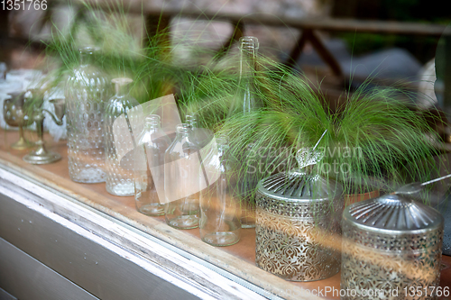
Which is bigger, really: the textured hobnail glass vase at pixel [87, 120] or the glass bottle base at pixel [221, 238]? the textured hobnail glass vase
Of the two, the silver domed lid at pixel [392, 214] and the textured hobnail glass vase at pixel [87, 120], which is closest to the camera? the silver domed lid
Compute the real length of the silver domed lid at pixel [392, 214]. 13.2 cm
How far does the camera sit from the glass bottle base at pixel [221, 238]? 113.3 cm
